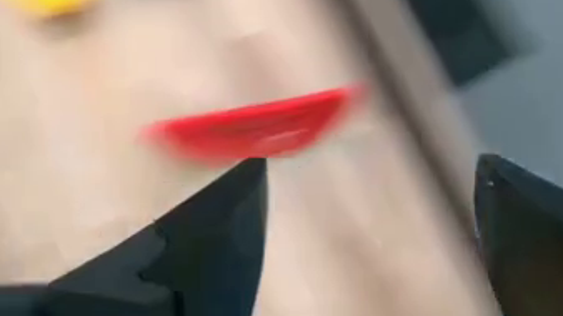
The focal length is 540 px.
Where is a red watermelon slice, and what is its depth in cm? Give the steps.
Position in the image: (257, 123)
Endpoints: (165, 148), (345, 115)
Span in pixels = sqrt((345 - 165)^2 + (148 - 115)^2) = 183 px
Physical span: about 13.3 cm
Depth = focal length * physical span / span in pixels = 540 * 13.3 / 183 = 39.2 cm
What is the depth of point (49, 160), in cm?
41.1
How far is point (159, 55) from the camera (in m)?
0.444
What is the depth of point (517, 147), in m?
1.398
